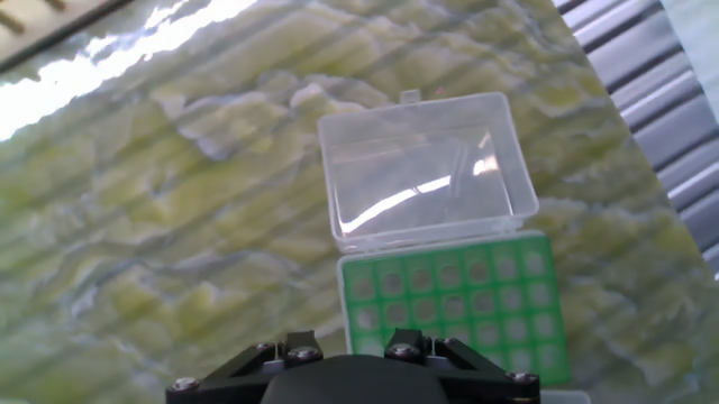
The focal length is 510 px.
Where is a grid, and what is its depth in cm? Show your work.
Position in the image: (473, 293)
Edges: (350, 334), (559, 307)
Size in pixels = sqrt((559 - 350)^2 + (334 - 307)^2) = 211 px
Real size: about 12.0 cm
Distance from the camera = focal length * real size / size in pixels = 510 * 12.0 / 211 = 29.0 cm
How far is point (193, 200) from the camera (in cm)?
42.0
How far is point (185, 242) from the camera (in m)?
0.418
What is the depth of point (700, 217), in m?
0.438
